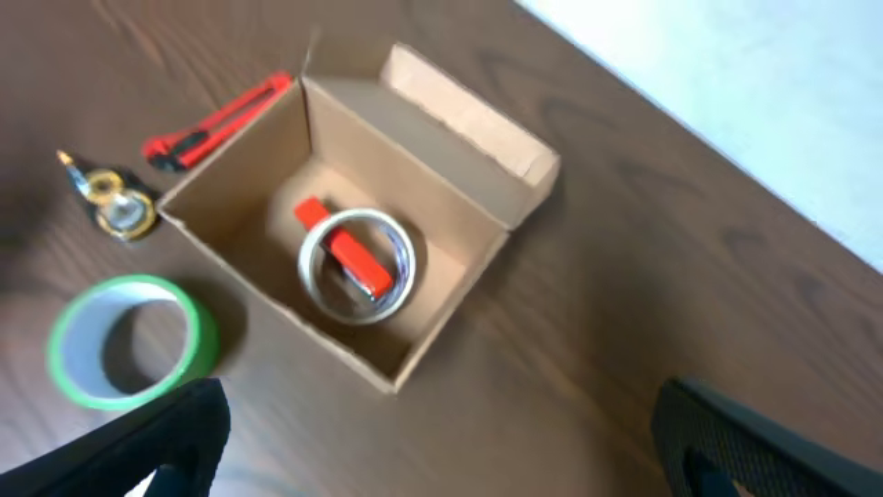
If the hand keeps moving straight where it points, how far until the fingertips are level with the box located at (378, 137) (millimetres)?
~257 mm
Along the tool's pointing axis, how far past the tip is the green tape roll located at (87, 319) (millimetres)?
~184 mm
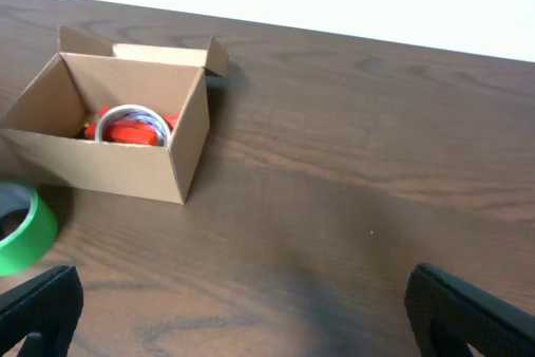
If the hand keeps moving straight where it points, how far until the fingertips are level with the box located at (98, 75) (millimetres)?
~383 mm
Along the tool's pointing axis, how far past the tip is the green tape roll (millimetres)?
~188 mm
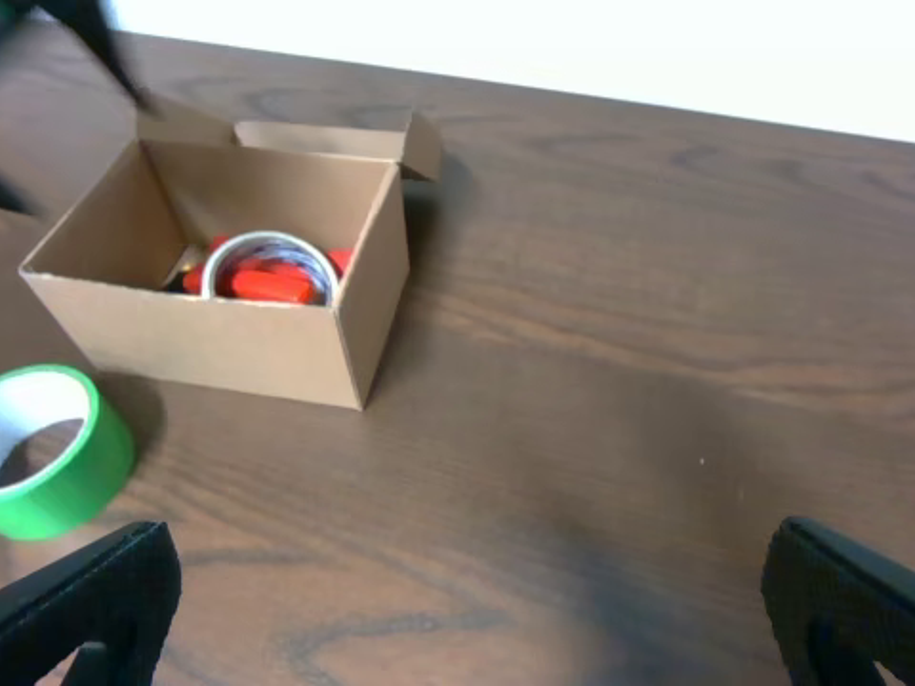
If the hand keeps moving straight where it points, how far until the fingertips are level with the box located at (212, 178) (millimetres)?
~382 mm
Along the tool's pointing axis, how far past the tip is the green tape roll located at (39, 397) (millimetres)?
~254 mm
